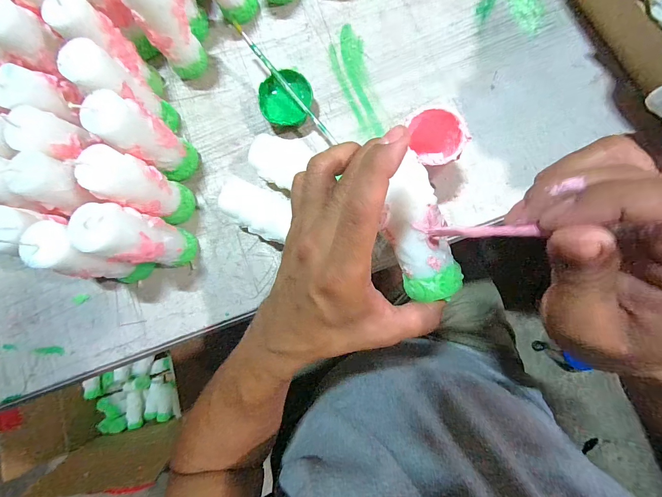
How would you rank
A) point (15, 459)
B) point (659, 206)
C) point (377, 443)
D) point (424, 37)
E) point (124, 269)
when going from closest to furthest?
point (659, 206), point (377, 443), point (124, 269), point (424, 37), point (15, 459)

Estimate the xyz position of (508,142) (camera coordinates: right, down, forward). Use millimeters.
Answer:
(175, -104, 310)

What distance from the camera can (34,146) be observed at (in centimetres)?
25.4

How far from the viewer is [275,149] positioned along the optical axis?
0.313 m

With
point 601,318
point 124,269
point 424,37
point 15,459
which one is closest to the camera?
point 601,318

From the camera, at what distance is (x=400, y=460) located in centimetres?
24.4

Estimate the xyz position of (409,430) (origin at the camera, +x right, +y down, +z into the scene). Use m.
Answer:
(0.066, 0.154, 0.267)

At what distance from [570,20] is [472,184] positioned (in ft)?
0.646

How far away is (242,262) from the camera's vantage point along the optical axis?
1.064ft

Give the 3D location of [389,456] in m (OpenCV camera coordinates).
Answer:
(0.046, 0.163, 0.248)

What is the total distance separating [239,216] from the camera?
0.298 m

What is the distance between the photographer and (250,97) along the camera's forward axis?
34.6 centimetres

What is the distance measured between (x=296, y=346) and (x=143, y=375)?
42.61 inches

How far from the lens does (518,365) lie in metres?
0.443

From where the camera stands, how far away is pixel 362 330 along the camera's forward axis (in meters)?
0.205

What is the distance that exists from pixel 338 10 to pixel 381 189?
0.304m

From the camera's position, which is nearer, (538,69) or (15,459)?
(538,69)

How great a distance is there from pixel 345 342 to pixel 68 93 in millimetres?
330

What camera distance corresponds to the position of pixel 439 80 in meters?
0.324

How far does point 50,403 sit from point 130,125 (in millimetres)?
1070

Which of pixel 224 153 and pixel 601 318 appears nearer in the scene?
pixel 601 318

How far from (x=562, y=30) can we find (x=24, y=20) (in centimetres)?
50.5

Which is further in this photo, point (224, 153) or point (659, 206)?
point (224, 153)
